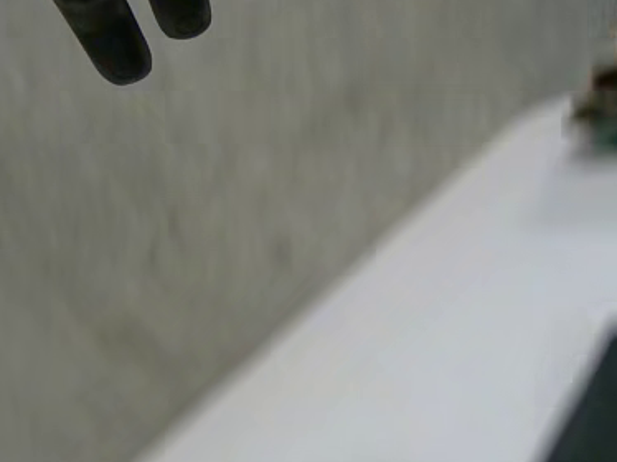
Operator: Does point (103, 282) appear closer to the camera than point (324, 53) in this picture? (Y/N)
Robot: Y
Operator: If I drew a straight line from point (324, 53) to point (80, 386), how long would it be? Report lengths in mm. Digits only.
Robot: 441
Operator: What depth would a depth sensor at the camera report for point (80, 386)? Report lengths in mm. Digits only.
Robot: 620
